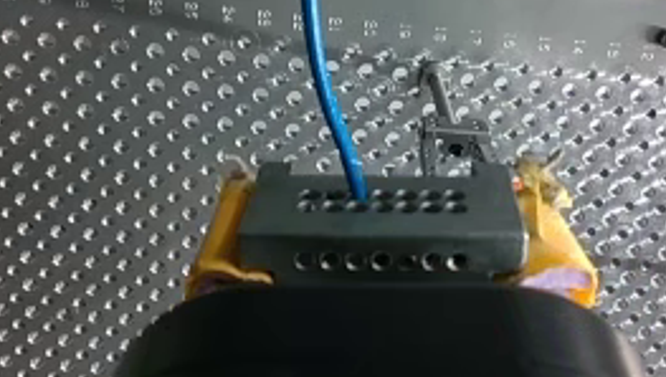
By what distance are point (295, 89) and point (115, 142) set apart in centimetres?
11.3

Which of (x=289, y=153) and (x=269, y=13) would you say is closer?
(x=269, y=13)

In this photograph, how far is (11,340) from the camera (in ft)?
1.715

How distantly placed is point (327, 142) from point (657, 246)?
0.723ft

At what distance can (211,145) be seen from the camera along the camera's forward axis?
18.22 inches

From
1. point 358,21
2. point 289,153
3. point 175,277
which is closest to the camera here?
point 358,21

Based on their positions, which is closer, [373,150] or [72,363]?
[373,150]

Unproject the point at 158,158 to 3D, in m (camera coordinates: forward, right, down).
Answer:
(0.467, -0.105, -0.018)

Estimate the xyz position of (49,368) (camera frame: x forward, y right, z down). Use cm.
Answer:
(53.1, -18.9, 12.0)

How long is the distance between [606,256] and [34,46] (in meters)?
0.368

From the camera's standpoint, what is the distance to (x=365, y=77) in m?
0.443

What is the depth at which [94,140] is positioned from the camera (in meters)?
0.465

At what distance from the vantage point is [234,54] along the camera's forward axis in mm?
441

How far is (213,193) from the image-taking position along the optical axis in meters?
0.475

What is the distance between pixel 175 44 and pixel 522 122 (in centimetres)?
20.7

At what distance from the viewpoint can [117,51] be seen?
1.456 feet

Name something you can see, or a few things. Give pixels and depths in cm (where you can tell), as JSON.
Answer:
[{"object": "small clip", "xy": [452, 137], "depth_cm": 32.6}, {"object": "grey connector", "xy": [378, 221]}, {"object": "blue cable", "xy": [315, 26]}]

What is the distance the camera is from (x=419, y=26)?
1.407 feet
